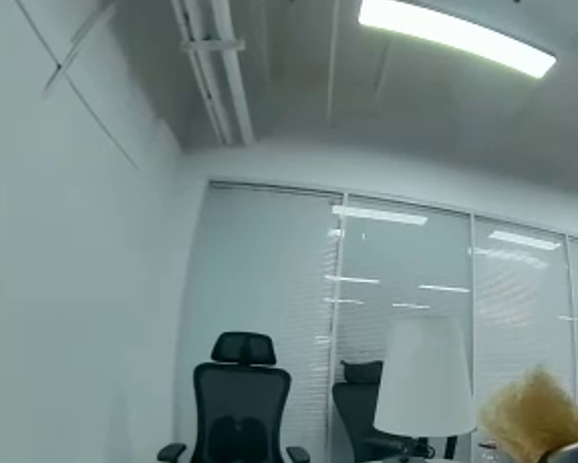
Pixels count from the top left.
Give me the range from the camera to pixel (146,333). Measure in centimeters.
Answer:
Pixel (146,333) sits about 217.0 centimeters away.
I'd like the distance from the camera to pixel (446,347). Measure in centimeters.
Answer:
That's 35.7 centimeters.
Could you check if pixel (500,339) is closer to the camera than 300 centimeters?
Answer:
Yes.
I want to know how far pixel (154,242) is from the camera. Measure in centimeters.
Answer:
236.6 centimeters.
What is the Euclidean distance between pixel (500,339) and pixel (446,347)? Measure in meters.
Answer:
Roughly 2.201 meters.
